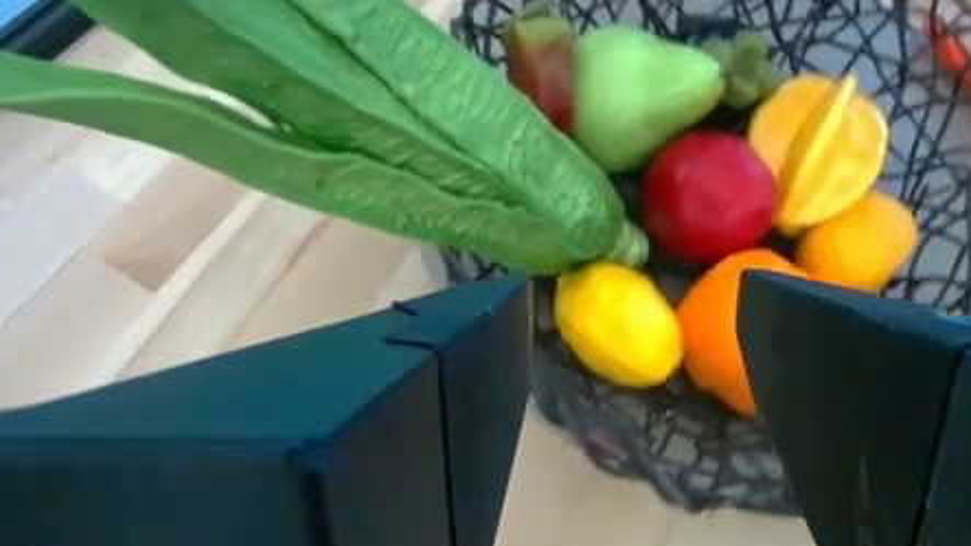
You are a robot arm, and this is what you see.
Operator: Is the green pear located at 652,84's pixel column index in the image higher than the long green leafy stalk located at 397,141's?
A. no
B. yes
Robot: B.
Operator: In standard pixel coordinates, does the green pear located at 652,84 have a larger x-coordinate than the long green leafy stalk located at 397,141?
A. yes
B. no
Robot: A.
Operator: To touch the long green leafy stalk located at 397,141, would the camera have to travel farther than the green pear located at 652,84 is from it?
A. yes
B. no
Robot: B.
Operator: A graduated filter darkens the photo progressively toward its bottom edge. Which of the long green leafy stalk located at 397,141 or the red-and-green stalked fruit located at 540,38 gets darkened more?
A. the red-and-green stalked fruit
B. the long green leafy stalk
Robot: B.
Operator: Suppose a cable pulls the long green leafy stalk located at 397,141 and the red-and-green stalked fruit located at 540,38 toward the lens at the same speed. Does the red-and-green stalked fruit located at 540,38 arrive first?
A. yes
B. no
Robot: B.
